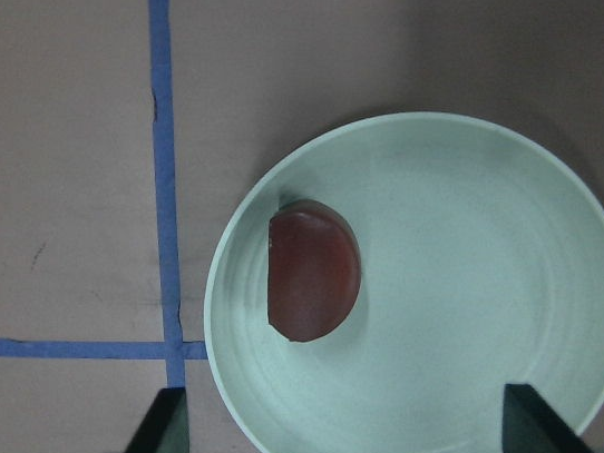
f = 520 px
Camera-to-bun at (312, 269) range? 0.226m
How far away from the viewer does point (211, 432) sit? 0.293m
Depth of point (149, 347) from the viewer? 0.282m
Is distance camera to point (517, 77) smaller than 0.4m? yes
